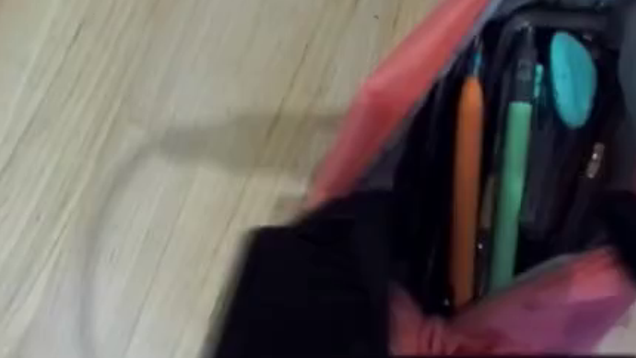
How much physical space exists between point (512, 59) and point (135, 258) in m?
0.19

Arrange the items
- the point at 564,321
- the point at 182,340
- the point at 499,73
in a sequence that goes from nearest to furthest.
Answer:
the point at 564,321, the point at 499,73, the point at 182,340

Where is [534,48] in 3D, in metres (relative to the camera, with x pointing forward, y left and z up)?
(0.223, -0.094, 0.057)

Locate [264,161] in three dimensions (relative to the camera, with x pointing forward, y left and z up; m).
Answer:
(0.264, 0.026, 0.008)

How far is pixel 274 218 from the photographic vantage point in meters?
0.26

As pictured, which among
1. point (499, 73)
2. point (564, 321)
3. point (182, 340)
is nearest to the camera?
point (564, 321)

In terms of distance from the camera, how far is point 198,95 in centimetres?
26.8

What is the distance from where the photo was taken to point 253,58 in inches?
10.56

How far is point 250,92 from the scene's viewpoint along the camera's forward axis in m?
0.27

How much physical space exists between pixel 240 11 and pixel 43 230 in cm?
14.0

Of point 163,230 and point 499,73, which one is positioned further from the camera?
point 163,230

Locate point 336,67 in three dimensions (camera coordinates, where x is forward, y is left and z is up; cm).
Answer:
(26.5, -0.9, 5.5)

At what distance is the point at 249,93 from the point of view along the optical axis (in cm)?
26.7

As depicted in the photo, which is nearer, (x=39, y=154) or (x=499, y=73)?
(x=499, y=73)

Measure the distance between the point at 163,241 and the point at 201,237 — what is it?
18 mm

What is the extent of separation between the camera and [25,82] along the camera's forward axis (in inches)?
10.82

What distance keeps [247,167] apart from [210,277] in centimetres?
5.4

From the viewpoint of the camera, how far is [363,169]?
0.690 ft

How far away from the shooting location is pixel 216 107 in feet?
0.88

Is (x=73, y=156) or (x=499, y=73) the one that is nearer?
(x=499, y=73)

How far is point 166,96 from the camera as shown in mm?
270

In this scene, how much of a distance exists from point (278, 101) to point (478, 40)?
0.10 meters

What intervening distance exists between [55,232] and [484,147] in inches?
7.96
